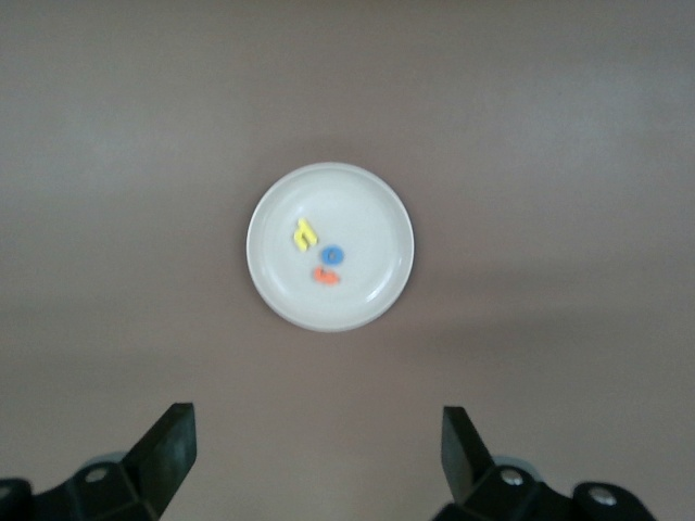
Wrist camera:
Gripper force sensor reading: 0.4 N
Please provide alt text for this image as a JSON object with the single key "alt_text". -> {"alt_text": "A white plate with small yellow, blue and orange items on a plain surface, with two dark gripper fingers at the bottom of the view."}
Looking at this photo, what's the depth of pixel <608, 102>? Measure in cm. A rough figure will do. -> The depth is 51 cm.
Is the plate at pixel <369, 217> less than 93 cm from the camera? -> yes
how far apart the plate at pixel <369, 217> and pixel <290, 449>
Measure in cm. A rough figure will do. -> 33 cm or so.
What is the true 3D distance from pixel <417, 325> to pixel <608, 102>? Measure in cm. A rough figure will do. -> Straight line: 36 cm.
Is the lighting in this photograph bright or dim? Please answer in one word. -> Dim
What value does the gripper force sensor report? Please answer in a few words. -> 0.4 N
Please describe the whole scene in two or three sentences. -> A round white plate rests on a plain greyish-brown surface, holding three small items coloured yellow, blue and orange. Two dark gripper fingers extend into view from the lower left and lower right corners.
